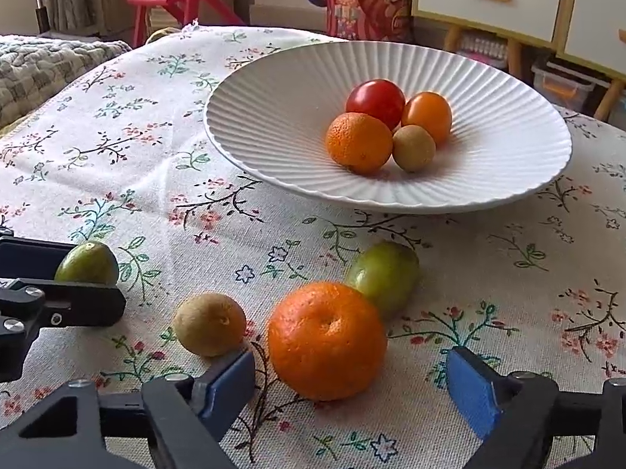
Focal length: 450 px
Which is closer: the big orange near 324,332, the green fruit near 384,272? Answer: The big orange
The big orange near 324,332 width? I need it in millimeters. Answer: 39 mm
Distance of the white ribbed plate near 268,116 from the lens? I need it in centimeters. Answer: 25.3 cm
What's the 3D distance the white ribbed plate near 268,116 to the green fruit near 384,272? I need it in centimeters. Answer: 13.5 cm
